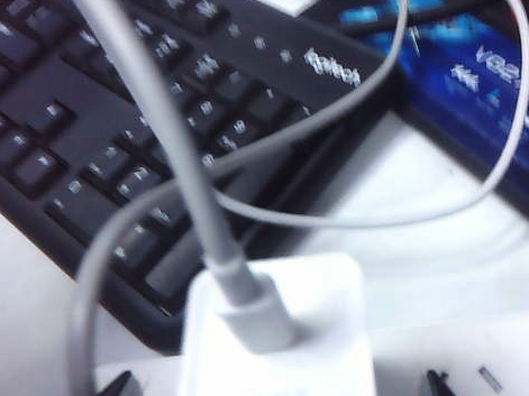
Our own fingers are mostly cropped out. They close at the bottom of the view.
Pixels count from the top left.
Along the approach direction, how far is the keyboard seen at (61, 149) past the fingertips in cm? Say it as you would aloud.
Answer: Twelve centimetres
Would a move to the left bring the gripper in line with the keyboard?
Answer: Yes
